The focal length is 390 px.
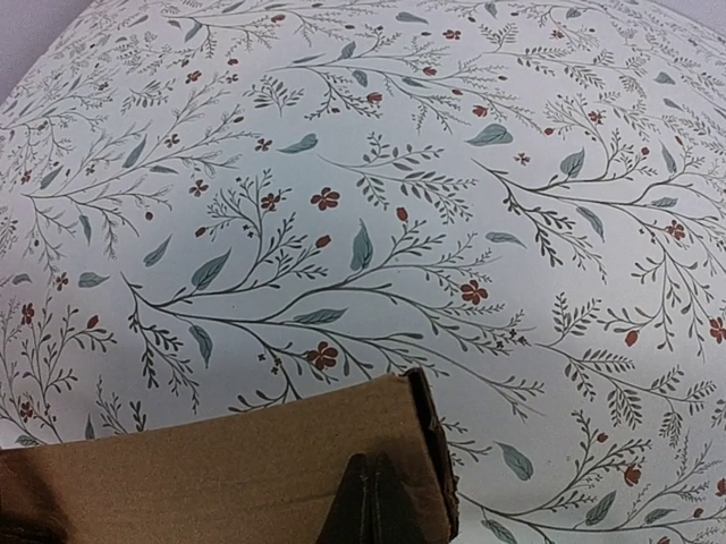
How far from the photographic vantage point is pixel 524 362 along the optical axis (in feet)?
0.621

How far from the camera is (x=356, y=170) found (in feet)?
0.793

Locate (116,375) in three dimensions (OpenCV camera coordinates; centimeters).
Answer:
(-15.6, 6.7, 20.2)

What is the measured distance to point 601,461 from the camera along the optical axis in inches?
6.45

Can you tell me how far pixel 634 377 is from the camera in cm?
17.8

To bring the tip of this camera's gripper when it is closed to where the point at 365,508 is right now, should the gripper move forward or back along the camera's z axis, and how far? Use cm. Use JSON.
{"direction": "back", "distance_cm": 2.5}

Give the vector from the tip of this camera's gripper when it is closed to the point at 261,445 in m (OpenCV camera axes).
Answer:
(-0.030, -0.003, 0.006)

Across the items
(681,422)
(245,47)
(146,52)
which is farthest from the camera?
(146,52)

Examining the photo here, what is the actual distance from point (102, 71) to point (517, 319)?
47.8 centimetres

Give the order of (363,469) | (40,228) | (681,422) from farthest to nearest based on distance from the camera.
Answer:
(40,228)
(681,422)
(363,469)

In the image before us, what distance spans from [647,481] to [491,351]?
0.126 meters

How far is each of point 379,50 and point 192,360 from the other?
27.4 cm

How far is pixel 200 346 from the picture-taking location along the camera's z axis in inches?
8.12

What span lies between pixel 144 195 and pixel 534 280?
0.271 metres

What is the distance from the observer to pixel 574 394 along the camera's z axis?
17.9 centimetres

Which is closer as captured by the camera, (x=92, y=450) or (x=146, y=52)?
(x=92, y=450)

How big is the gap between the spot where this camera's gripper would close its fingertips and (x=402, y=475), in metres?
0.010

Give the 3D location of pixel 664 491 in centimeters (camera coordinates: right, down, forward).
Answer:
(17.3, 12.8, 15.0)

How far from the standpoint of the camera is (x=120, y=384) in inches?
7.88

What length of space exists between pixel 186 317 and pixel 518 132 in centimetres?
25.0

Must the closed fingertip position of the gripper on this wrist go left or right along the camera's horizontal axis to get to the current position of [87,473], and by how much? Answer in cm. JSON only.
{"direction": "left", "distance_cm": 9.8}

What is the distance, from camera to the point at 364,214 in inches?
9.01

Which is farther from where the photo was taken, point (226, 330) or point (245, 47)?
point (245, 47)

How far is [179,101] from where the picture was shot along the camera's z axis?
288mm

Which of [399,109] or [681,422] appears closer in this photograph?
[681,422]

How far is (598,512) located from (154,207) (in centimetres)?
33.9

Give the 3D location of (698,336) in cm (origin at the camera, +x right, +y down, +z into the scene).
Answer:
(21.3, 4.2, 18.1)
